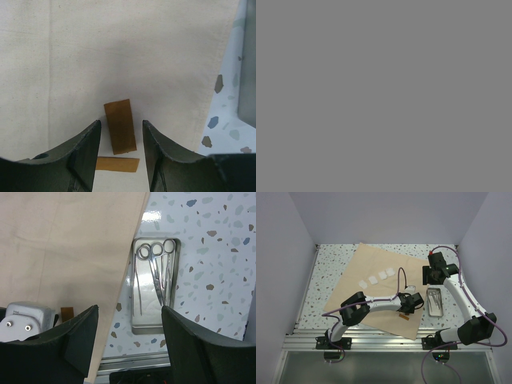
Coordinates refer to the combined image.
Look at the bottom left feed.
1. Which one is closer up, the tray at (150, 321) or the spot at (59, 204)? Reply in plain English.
For the tray at (150, 321) versus the spot at (59, 204), closer to the camera is the spot at (59, 204).
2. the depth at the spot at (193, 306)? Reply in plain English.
From the lens, the spot at (193, 306) is about 36.2 centimetres away.
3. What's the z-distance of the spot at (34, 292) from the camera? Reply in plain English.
The camera is separated from the spot at (34, 292) by 31.1 centimetres.
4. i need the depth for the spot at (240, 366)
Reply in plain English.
By my estimate, the spot at (240, 366) is 4.8 centimetres from the camera.
